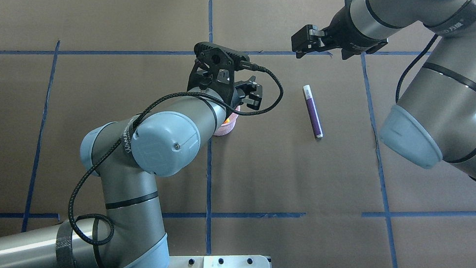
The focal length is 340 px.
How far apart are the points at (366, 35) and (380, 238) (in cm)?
49.8
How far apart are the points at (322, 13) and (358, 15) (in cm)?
50.8
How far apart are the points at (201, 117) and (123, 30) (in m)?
0.555
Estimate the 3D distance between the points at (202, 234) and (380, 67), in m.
0.607
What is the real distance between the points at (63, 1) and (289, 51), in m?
0.634
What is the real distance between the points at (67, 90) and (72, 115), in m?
0.070
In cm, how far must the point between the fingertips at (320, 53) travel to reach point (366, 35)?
18.4
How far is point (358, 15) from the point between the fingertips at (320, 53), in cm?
19.7
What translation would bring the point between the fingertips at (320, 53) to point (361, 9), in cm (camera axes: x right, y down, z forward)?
-0.7, -3.4, -20.5
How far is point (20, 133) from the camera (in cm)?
81.8
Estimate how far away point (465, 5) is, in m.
0.362
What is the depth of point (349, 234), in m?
0.746
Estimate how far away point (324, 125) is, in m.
0.830
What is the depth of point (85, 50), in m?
0.895
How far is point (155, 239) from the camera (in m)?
0.471
